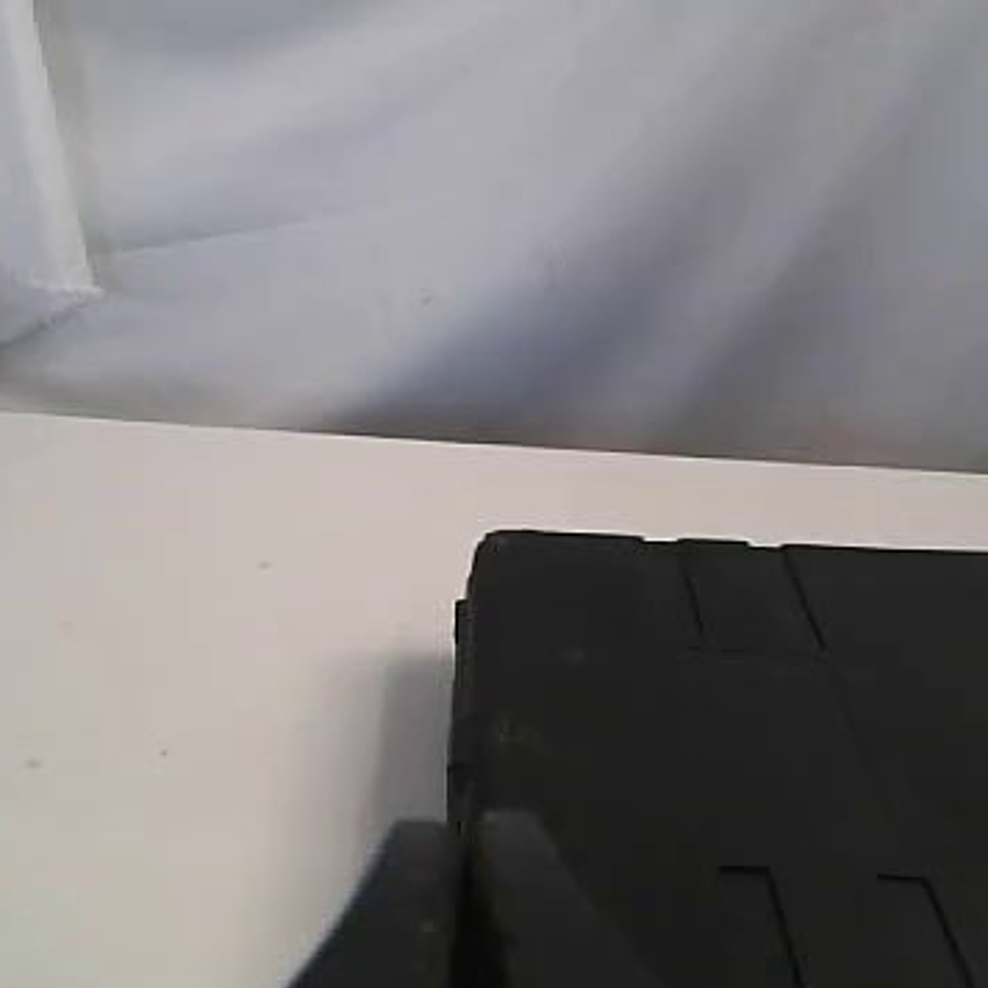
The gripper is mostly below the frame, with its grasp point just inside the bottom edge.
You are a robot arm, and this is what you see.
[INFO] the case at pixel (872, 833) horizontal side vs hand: right
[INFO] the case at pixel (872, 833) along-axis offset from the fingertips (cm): 20.4
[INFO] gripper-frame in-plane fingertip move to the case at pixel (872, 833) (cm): 10.5 right / 10.4 down
